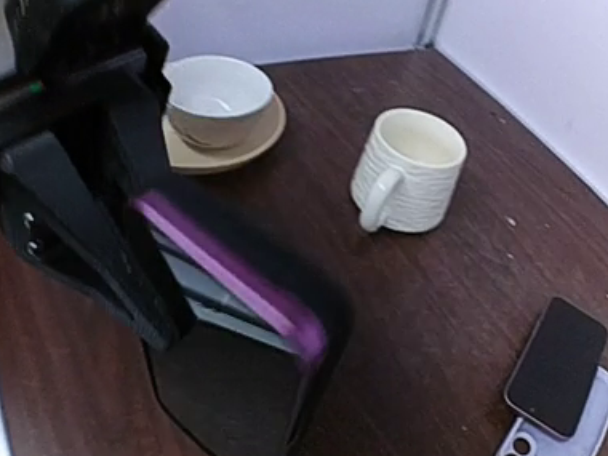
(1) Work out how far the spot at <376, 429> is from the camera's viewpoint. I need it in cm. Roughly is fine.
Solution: Roughly 38cm.
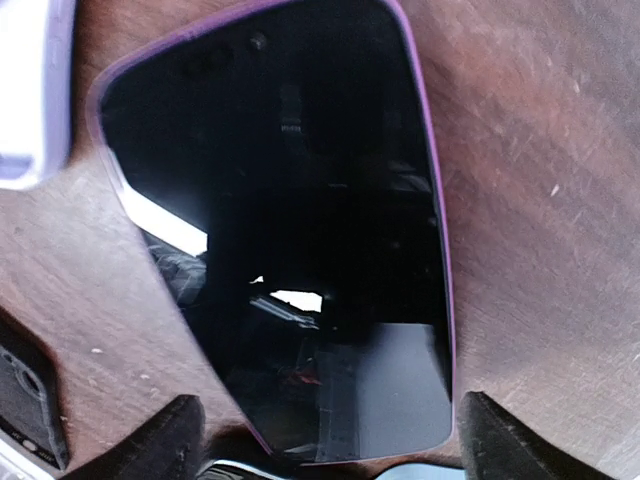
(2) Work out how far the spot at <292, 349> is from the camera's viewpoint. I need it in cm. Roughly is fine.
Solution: Roughly 10cm.
